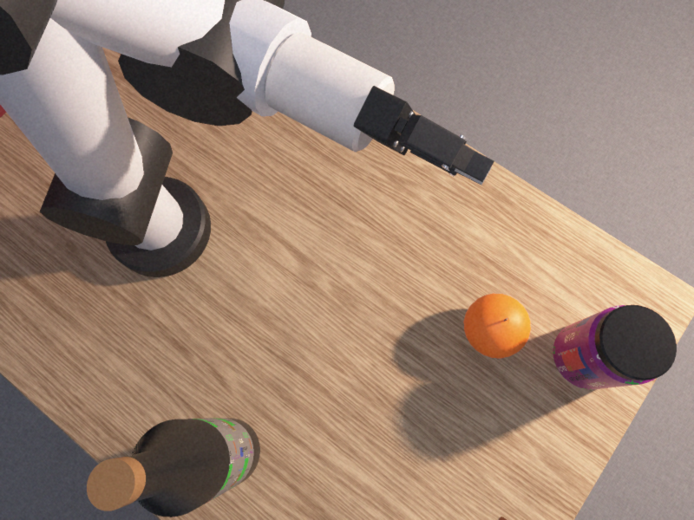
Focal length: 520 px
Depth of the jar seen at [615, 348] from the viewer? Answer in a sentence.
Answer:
The distance from the camera to the jar seen at [615, 348] is 51.0 cm.
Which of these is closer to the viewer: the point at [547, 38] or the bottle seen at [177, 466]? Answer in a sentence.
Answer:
Between the point at [547, 38] and the bottle seen at [177, 466], the one that comes first in depth is the bottle seen at [177, 466].
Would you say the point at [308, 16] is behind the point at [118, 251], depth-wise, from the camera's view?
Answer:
yes
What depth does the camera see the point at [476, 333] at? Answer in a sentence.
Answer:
In camera coordinates, the point at [476, 333] has a depth of 58.9 cm.
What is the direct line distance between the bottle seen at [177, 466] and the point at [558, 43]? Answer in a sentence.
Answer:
The straight-line distance between the bottle seen at [177, 466] and the point at [558, 43] is 153.9 cm.
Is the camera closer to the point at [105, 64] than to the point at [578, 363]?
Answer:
yes
